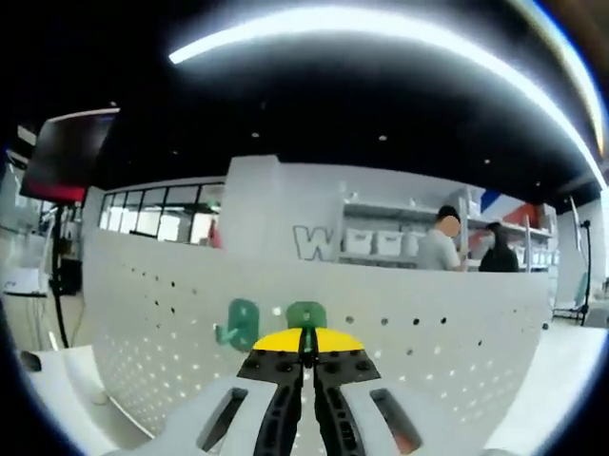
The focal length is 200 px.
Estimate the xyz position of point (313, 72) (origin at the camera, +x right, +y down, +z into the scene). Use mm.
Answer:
(51, -1478, 1398)

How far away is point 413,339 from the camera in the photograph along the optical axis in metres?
0.122

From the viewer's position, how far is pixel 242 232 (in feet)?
8.671

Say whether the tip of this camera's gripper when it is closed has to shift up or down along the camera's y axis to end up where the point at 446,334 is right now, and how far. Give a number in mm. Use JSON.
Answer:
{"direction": "down", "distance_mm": 25}

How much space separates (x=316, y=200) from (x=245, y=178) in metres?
1.106

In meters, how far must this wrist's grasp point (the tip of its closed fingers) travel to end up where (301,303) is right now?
0.019

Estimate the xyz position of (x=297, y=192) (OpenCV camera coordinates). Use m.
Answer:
(-0.147, -0.595, 2.788)

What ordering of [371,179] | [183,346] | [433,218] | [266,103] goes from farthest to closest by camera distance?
[371,179]
[433,218]
[266,103]
[183,346]

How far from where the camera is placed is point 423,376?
0.375 ft

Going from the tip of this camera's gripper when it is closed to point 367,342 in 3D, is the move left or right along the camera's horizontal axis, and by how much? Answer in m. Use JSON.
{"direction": "right", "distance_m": 0.032}

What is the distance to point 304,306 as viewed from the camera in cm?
12.5

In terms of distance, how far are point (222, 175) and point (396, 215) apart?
302.6 centimetres

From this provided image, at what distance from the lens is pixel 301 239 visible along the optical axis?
2.667 metres

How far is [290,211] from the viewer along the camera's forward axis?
9.016 feet

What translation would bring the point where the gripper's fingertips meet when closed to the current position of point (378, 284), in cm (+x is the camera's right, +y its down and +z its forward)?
(3.8, -2.1, 0.4)

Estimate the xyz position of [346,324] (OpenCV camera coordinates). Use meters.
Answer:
(0.027, 0.063, 0.130)

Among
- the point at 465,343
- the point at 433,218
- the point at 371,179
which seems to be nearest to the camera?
the point at 465,343

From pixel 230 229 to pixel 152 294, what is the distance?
267.3 cm

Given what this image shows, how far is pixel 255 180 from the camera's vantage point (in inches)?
108.98

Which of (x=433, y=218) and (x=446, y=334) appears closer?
(x=446, y=334)

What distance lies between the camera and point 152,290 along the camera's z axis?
0.504ft

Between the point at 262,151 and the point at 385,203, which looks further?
the point at 262,151

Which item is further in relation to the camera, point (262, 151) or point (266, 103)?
point (262, 151)

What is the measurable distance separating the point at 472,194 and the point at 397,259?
63.23 inches

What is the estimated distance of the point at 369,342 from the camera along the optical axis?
126 mm

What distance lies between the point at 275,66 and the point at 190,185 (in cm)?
320.9

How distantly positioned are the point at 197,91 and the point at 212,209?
231.2 centimetres
